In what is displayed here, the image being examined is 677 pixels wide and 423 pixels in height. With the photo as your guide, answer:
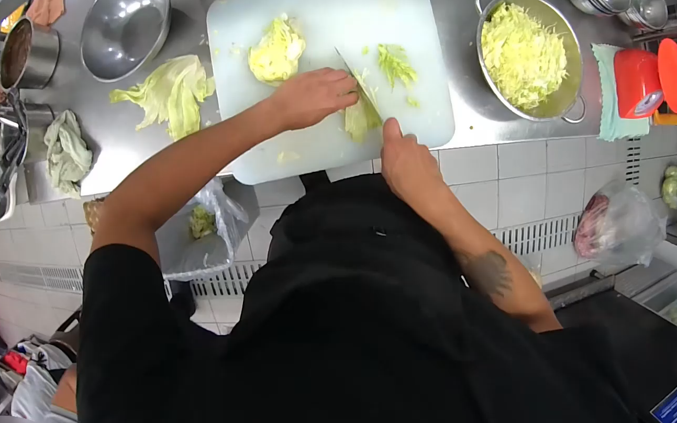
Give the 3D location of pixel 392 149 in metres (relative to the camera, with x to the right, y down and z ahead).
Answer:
(0.074, -0.085, 0.436)

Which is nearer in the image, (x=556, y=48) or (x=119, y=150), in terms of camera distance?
(x=556, y=48)

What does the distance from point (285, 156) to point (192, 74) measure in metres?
0.241

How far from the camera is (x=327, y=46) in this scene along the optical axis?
480mm

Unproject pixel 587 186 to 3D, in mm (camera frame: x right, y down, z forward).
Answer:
(1399, -111, 1434)

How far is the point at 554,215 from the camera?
1501mm

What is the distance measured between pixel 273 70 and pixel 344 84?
11.2 centimetres

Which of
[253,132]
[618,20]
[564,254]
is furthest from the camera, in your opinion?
[564,254]

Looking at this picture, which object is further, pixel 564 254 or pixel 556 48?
pixel 564 254

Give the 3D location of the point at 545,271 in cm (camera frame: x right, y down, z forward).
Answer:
(116.2, 37.2, 155.9)

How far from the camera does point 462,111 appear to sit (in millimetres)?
548

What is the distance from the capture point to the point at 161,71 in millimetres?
490

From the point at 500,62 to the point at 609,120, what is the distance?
373 mm

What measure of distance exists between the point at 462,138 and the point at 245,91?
1.290 feet

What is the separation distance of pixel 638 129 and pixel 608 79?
0.184m

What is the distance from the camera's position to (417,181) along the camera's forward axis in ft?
1.347

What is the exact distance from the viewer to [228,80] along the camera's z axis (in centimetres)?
49.2

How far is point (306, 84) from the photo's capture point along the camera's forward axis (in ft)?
1.375

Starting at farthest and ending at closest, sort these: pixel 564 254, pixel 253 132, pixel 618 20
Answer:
pixel 564 254
pixel 618 20
pixel 253 132

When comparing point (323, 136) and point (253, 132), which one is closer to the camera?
point (253, 132)

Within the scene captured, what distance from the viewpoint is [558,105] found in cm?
51.0

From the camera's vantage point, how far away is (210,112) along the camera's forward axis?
0.531 metres

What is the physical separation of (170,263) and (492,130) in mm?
1091
